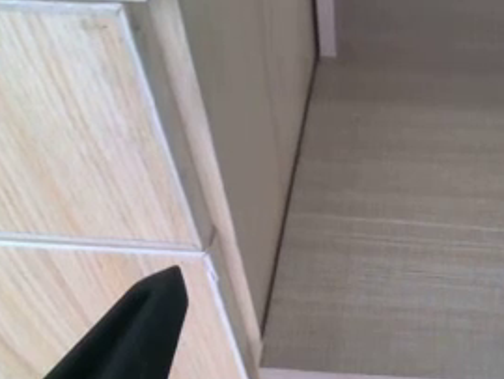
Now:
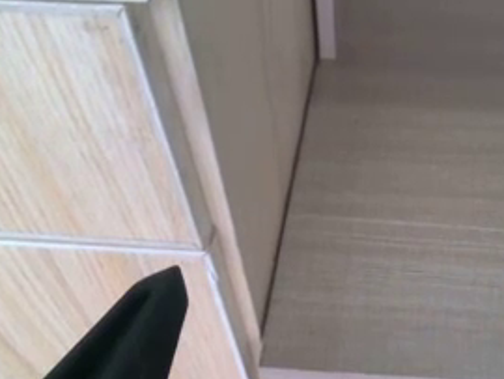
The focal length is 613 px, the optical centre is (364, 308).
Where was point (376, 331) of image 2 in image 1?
[376, 331]
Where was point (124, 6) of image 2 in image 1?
[122, 5]
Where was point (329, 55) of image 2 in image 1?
[329, 53]
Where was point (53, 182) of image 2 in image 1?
[51, 182]
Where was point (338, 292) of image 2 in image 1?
[339, 292]
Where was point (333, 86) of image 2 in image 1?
[333, 85]
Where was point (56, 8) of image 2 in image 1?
[54, 7]
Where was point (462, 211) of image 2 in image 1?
[463, 211]
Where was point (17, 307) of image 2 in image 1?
[16, 307]
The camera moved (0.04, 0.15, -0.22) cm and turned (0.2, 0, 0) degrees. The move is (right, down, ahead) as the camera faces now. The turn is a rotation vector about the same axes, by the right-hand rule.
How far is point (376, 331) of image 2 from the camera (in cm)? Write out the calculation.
Match in image 1: (376, 331)
Lens distortion: small
Corrected for the turn = (376, 331) rotated by (-0.2, 0, 0) degrees = (376, 333)
Disparity in y = 333 − 331 = 2 px, too small to triangulate
Depth ≈ 41.5 cm
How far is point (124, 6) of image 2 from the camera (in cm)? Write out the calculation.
Match in image 1: (122, 5)
Lens distortion: small
Corrected for the turn = (122, 5) rotated by (-0.2, 0, 0) degrees = (122, 8)
Disparity in x = 122 − 124 = -2 px, too small to triangulate
Depth ≈ 20.1 cm
